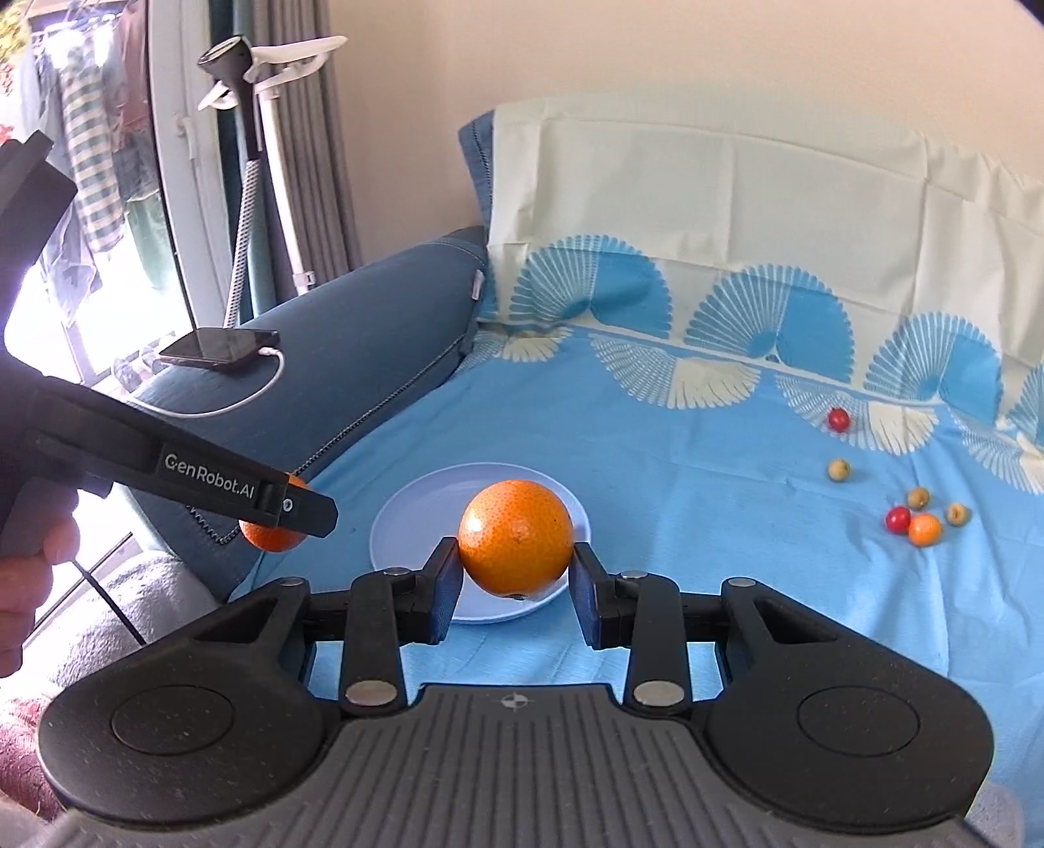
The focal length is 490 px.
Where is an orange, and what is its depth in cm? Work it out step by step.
Pixel: (516, 528)
Edges: (458, 538), (573, 538)
Size in pixels = 573 - 458 = 115 px
Actual size ≈ 3.1 cm
Depth = focal length · actual size / size in pixels = 490 · 3.1 / 115 = 13.2 cm
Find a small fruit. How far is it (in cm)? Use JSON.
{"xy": [926, 528], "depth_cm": 36.5}
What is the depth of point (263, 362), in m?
0.447
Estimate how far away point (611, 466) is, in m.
0.527
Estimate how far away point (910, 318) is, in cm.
53.8
